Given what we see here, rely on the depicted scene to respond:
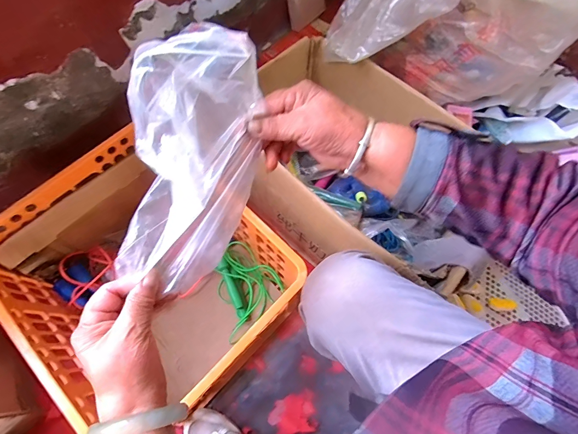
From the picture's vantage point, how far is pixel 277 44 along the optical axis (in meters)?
1.25

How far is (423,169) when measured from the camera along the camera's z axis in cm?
29.5

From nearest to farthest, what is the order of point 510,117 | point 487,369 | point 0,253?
point 487,369 < point 0,253 < point 510,117

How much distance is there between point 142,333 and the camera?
0.27m

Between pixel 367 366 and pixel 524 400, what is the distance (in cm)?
17.6

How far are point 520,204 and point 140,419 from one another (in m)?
0.36

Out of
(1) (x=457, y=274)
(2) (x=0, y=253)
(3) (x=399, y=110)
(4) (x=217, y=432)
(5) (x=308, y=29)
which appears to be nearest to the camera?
(1) (x=457, y=274)

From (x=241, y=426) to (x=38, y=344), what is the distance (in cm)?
43.6

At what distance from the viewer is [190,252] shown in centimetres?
31.1

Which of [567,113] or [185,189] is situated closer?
[185,189]

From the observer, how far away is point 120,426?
25.2cm

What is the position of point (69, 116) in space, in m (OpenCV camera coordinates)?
(-0.509, -0.233, 0.760)

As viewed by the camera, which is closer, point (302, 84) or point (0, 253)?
point (302, 84)

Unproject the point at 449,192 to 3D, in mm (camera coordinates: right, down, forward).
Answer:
(146, -22, 298)

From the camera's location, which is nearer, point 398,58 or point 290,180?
point 290,180

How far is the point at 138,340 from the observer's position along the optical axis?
264 millimetres

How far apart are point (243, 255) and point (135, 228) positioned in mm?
526

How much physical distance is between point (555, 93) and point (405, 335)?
86.9 centimetres

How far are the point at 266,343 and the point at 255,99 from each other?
61.7 centimetres

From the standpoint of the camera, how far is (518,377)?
0.24 m

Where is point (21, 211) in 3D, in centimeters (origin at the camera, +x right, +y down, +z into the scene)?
(-48.5, -1.0, 59.5)

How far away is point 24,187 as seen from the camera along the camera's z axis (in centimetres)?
77.9

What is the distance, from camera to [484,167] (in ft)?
0.96
